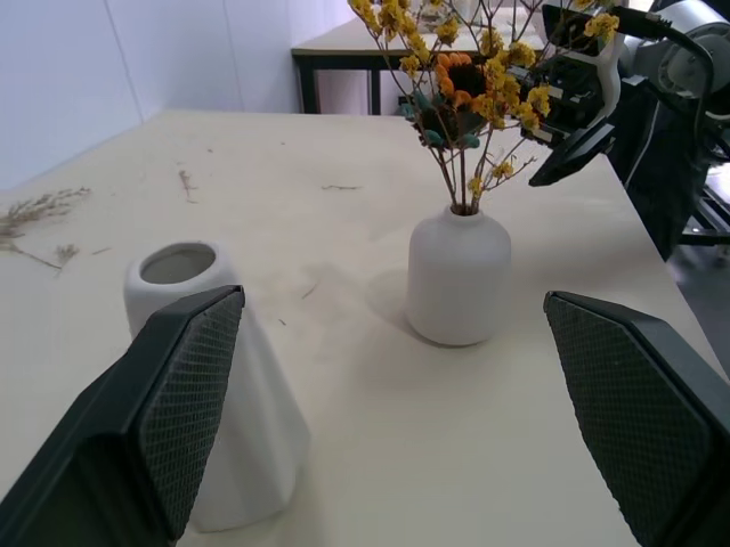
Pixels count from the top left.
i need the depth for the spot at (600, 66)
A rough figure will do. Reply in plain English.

The camera is 28 cm from the spot at (600, 66).

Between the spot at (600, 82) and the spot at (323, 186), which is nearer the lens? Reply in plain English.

That would be the spot at (600, 82).

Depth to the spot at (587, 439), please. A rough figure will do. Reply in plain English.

The depth is 8 cm.

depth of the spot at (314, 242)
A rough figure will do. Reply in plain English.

46 cm.

